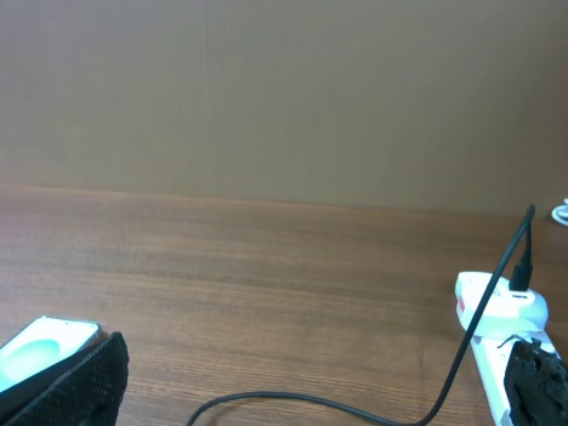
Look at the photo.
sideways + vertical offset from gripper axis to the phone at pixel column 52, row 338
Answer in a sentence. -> The sideways and vertical offset from the gripper's axis to the phone at pixel column 52, row 338 is 0.234 meters to the left and 0.169 meters down.
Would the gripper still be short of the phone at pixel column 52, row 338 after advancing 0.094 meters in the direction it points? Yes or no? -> Yes.
